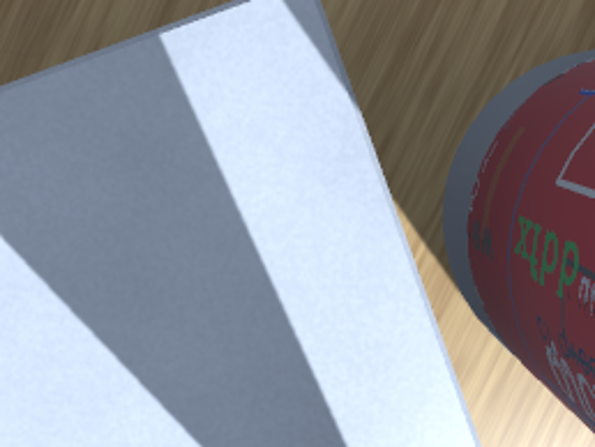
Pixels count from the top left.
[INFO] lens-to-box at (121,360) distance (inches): 4.8
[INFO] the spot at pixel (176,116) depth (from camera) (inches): 4.6
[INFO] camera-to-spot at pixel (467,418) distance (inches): 5.0
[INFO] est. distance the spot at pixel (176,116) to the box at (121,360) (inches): 1.2
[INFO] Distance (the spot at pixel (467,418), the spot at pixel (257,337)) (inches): 1.1
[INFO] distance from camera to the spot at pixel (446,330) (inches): 6.4
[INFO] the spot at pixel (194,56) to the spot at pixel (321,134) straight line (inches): 0.7
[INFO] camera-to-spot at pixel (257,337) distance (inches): 4.8
